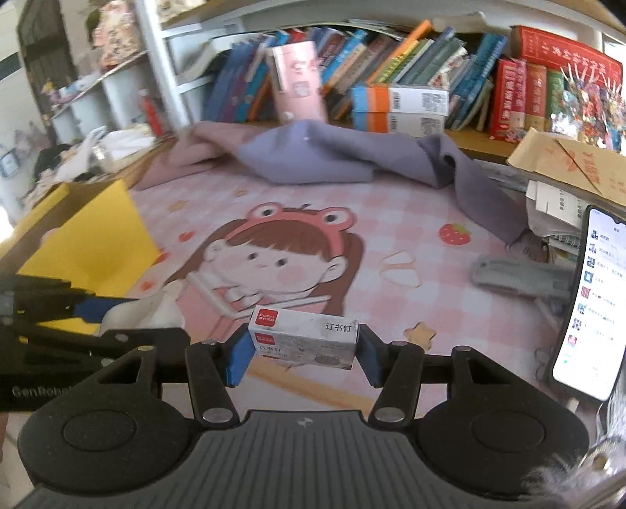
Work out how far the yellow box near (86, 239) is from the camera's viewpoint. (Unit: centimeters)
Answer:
24.8 centimeters
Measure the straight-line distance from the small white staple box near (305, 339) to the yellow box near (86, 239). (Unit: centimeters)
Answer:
26.7 centimeters
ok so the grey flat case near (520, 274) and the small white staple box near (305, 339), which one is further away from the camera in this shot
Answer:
the grey flat case
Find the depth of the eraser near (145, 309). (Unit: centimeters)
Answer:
15.5 centimeters
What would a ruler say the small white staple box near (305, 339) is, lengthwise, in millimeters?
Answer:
49 millimeters
